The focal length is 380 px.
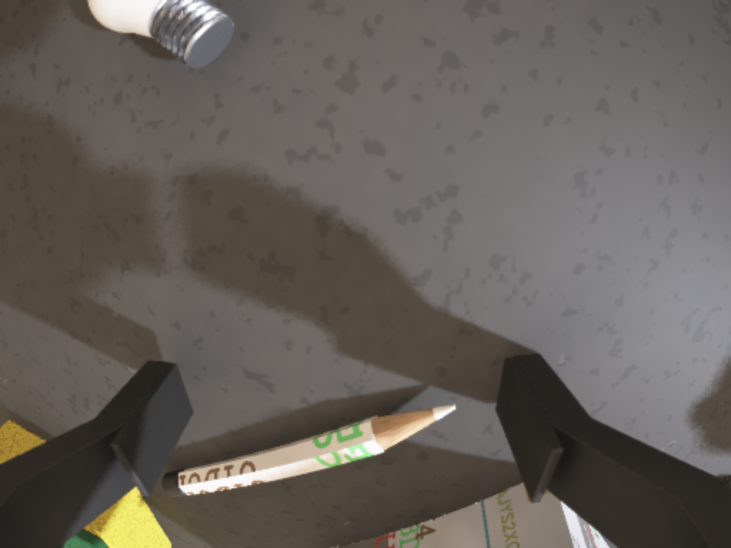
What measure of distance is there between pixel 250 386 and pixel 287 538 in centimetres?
9.0

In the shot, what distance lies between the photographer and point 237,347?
90mm

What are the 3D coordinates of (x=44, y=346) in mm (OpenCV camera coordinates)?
(-119, 27, 102)

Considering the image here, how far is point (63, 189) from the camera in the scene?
78mm

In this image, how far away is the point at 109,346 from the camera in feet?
0.32

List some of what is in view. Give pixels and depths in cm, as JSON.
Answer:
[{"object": "bulb", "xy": [170, 24], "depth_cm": 4.7}, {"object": "pencil", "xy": [303, 454], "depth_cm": 9.3}]

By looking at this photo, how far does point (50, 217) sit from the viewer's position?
81 mm

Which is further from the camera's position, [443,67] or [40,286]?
[40,286]

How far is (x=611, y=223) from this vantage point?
0.229 ft

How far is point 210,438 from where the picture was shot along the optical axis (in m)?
0.11

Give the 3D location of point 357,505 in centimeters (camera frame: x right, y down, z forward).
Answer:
(-0.3, 8.1, 11.4)

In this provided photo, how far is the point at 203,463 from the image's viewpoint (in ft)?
0.37

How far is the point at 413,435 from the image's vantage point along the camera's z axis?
0.319 feet

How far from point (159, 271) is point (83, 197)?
31mm

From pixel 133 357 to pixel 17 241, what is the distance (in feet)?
0.19
